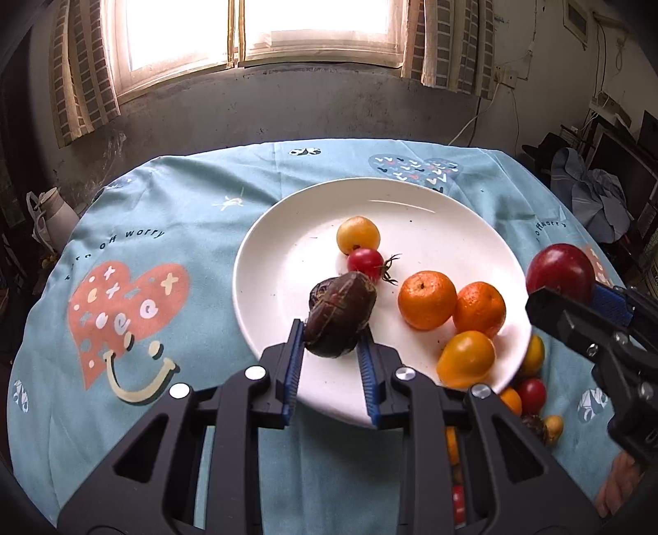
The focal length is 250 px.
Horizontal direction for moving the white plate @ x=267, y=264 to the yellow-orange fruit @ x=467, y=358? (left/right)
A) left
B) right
B)

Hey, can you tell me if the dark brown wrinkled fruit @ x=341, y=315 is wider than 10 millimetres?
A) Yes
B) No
A)

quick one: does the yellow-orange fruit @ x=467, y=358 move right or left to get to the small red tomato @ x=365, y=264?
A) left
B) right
A)

